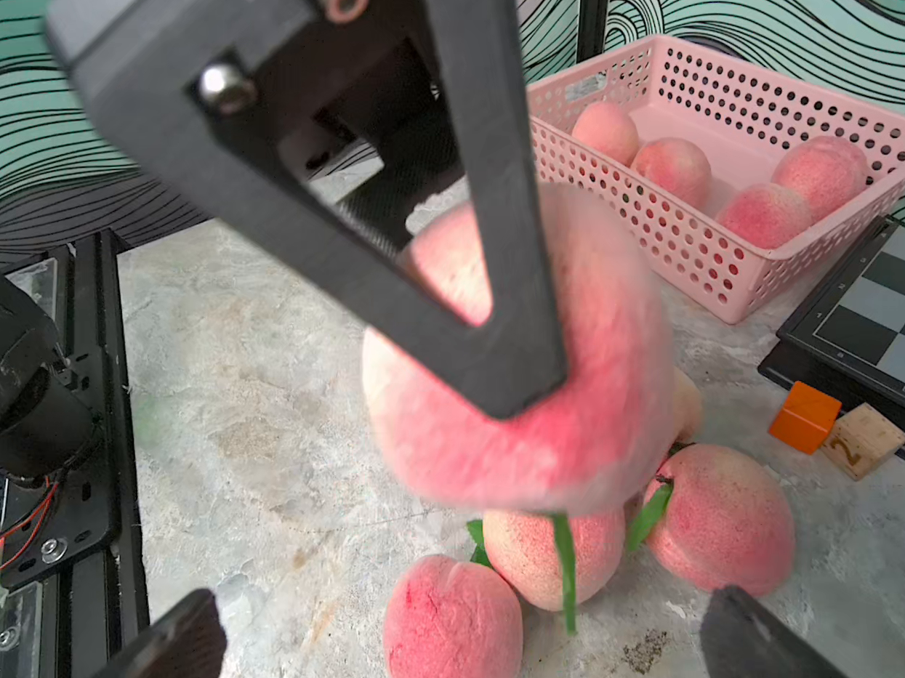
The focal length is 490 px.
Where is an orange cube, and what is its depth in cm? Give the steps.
Pixel: (806, 416)
Endpoints: (791, 445), (820, 392)
Apparent size = sqrt((820 - 791)^2 + (445 - 392)^2) = 60 px
Real size: about 3.9 cm
Depth = focal length * real size / apparent size = 490 * 3.9 / 60 = 31.9 cm
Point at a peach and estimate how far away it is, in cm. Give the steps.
Pixel: (452, 625)
Endpoints: (383, 625), (520, 660)
Apparent size = sqrt((520 - 383)^2 + (660 - 625)^2) = 141 px
Real size: about 6.8 cm
Depth = focal length * real size / apparent size = 490 * 6.8 / 141 = 23.6 cm
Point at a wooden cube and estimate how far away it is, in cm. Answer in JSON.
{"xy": [864, 440], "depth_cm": 31.0}
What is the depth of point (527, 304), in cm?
7.9
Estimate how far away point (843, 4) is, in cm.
48.6
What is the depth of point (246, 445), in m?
0.386
